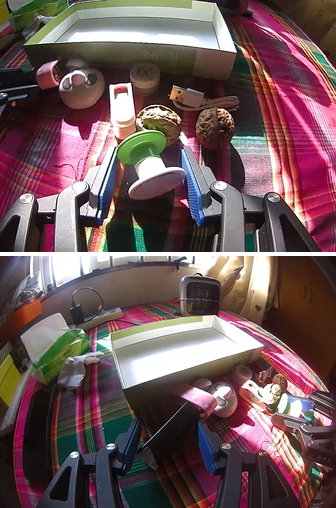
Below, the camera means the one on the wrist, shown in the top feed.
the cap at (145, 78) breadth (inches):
1.0
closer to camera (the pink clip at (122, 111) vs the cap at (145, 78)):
pink clip
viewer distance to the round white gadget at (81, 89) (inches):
6.1
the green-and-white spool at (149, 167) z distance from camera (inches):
3.7
